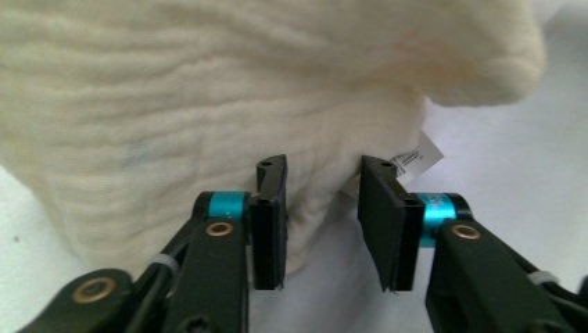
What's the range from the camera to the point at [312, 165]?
11 cm
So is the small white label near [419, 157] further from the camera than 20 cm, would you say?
No
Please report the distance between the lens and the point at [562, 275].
10 cm
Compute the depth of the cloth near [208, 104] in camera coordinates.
11 cm
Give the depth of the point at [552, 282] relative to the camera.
6 cm
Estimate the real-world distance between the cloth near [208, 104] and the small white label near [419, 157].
8 cm
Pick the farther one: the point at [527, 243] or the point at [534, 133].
The point at [534, 133]
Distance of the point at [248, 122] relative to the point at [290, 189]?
3 cm
